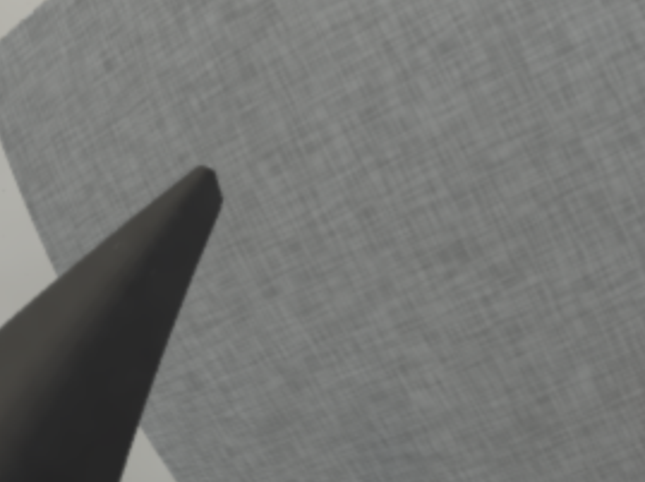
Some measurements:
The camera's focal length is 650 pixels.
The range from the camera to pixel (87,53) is 21.3cm.
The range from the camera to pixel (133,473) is 125.0cm.
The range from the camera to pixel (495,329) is 19.0cm.
